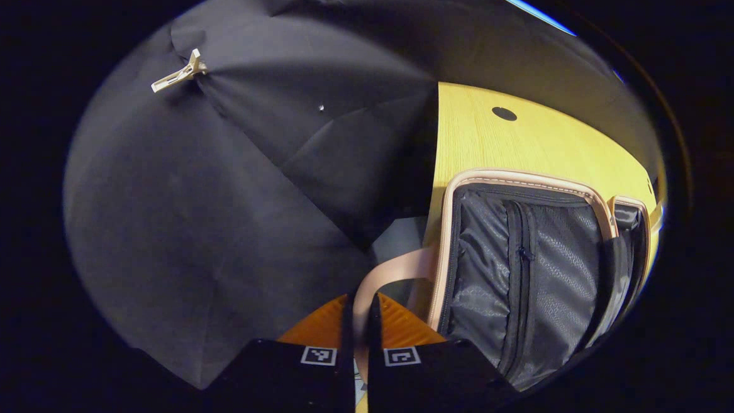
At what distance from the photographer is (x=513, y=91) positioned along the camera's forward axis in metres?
0.32

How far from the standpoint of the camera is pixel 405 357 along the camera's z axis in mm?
56

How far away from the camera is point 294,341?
0.214 feet

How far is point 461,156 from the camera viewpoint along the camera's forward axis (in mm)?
275

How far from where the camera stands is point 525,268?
145 mm

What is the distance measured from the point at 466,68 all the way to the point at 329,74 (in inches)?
12.01

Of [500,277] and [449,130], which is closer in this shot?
[500,277]

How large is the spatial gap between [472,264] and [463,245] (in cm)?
2.2

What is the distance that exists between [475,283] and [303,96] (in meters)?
0.41

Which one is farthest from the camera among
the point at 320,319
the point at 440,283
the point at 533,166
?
the point at 533,166

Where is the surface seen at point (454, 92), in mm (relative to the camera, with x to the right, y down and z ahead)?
(201, -297, 367)

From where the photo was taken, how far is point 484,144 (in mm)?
284

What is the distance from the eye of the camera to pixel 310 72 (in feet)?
0.93

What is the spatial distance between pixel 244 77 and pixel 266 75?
40mm

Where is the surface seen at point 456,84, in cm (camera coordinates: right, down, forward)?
(22.5, -34.7, 38.4)

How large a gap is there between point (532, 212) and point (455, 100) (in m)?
0.33

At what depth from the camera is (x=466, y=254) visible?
0.512 ft

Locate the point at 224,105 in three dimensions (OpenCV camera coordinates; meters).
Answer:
(-0.213, -0.172, 0.211)

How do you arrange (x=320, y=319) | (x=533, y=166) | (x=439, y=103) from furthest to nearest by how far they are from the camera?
(x=439, y=103) → (x=533, y=166) → (x=320, y=319)

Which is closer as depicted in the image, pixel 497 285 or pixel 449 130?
pixel 497 285

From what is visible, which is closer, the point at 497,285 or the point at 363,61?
the point at 497,285

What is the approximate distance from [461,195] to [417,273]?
0.299 feet

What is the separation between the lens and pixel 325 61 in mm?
276
